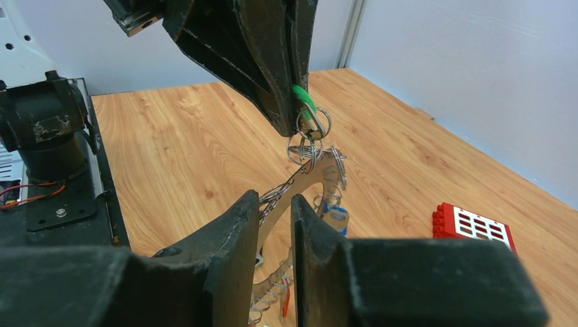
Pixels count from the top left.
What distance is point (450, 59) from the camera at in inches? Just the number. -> 26.5
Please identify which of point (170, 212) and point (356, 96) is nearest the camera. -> point (170, 212)
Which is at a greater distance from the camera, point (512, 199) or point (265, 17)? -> point (512, 199)
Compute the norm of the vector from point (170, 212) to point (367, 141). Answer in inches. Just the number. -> 16.0
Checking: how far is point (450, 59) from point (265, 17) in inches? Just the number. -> 28.2
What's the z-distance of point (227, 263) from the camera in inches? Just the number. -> 2.9
